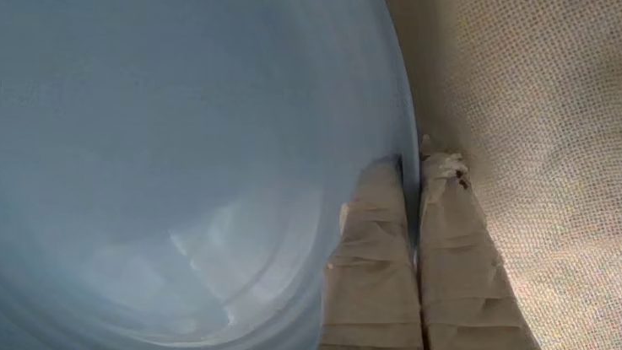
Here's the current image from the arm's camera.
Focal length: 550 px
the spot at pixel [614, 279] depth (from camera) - 10.5 centimetres.
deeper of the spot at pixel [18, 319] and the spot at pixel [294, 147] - The spot at pixel [18, 319].
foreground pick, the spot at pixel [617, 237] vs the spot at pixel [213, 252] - The spot at pixel [617, 237].
